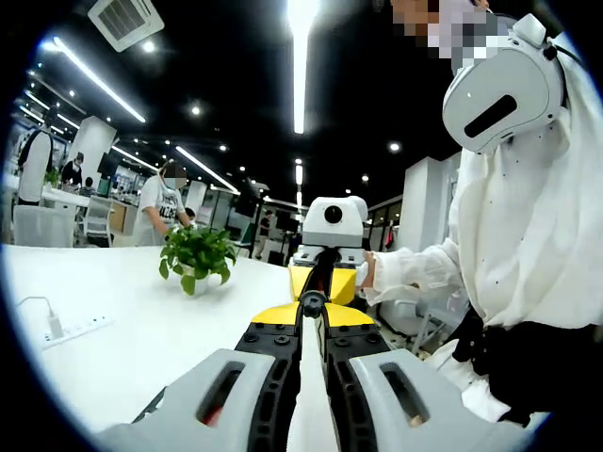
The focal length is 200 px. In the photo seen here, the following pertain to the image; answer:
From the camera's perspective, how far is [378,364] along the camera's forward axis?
0.052 m

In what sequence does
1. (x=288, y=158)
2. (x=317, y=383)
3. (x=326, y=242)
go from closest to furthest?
(x=326, y=242) < (x=317, y=383) < (x=288, y=158)

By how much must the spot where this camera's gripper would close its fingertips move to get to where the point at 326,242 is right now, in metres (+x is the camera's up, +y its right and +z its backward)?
(0.029, 0.018, -0.137)

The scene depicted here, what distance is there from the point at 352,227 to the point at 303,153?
4.082m

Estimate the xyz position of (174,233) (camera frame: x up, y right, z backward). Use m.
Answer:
(-0.054, -0.543, -0.670)

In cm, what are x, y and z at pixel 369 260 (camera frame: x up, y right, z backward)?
(-7.0, 10.4, -32.7)

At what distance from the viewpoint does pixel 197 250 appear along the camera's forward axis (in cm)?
68.1

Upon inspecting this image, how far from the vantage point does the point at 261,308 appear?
782 mm

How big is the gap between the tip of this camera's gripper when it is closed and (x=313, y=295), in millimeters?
18

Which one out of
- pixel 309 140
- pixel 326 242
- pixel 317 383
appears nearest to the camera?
pixel 326 242

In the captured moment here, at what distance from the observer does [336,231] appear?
0.818 feet

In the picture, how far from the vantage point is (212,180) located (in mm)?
5628

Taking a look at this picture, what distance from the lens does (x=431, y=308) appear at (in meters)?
1.253

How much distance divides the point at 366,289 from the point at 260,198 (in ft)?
6.727

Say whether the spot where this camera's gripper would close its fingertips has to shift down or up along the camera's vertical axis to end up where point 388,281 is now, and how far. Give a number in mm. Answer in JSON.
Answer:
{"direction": "down", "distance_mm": 51}

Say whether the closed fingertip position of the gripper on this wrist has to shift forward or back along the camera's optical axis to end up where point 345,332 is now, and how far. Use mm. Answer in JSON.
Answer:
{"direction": "back", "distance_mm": 37}

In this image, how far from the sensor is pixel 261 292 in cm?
100.9

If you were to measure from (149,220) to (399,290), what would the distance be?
1.707m

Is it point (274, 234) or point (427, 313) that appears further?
point (274, 234)

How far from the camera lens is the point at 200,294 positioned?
70.5 centimetres

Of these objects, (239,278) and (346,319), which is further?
(239,278)

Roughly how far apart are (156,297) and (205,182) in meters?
5.954

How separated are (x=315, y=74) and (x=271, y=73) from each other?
625 mm

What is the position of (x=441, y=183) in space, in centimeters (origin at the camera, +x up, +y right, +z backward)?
(51.8, 187.3, -235.2)

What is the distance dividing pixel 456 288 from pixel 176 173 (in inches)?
80.42

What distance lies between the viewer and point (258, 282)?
1.165 meters
